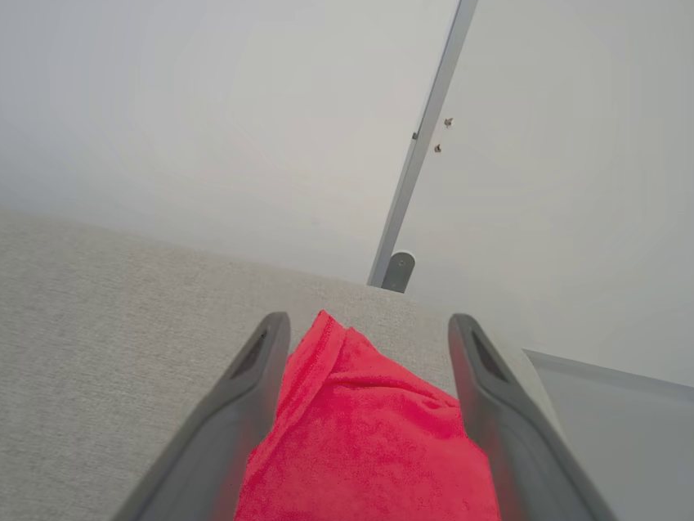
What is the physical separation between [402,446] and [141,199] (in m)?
0.505

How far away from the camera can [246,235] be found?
2.030 feet

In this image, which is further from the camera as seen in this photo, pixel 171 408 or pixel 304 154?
pixel 304 154

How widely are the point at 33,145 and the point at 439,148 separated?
0.557 metres

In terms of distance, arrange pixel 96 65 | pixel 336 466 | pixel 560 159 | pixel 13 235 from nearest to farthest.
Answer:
1. pixel 336 466
2. pixel 13 235
3. pixel 96 65
4. pixel 560 159

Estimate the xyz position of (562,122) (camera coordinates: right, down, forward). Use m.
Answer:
(0.312, -0.200, 0.560)

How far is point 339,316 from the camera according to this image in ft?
1.249

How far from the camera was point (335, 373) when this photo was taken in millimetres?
286

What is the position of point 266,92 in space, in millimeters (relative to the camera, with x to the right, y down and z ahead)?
(-100, -208, 496)

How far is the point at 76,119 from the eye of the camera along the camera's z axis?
51.1 cm

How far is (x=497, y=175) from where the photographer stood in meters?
0.610

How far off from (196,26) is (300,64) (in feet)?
0.401

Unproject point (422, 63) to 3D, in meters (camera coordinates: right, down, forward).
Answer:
(0.092, -0.242, 0.482)

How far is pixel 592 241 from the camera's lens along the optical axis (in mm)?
665

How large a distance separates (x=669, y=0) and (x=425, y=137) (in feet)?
1.137

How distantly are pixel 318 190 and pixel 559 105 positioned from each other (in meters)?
0.362

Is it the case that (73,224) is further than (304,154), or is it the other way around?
(304,154)

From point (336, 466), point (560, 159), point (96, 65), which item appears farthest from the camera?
point (560, 159)

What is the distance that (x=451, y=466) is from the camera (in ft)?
0.848

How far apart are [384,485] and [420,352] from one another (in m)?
0.145

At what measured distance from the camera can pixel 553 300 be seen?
0.739 metres

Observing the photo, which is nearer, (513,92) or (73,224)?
(73,224)

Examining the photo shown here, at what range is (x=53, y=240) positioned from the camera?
38.0 centimetres
